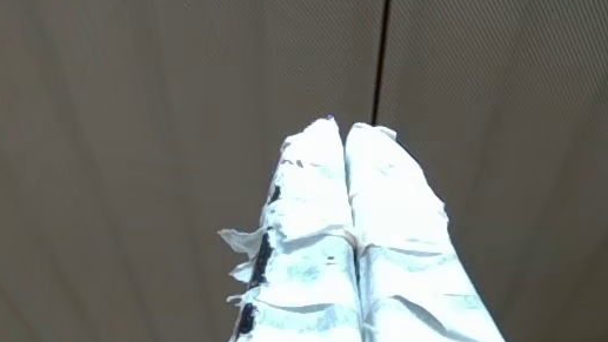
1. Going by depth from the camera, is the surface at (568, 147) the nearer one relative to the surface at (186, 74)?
no
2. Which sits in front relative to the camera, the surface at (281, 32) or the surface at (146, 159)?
surface at (281, 32)
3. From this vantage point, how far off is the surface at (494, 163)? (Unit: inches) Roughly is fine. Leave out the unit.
16
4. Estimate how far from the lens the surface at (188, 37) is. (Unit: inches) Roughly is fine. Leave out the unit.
13
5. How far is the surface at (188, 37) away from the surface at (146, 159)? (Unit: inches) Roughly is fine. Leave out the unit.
3
